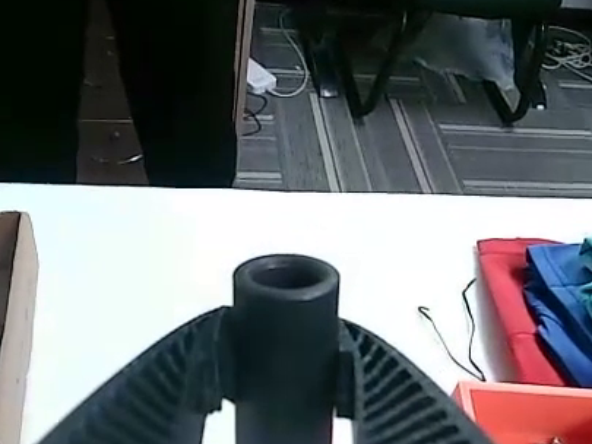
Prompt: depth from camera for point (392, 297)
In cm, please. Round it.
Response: 47 centimetres

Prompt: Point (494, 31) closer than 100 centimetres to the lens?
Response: no

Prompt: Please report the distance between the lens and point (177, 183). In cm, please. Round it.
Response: 117 centimetres

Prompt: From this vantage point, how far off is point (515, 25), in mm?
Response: 2252 millimetres

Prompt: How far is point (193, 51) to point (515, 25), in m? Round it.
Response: 1.60 metres

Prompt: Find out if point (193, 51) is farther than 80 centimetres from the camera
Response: yes

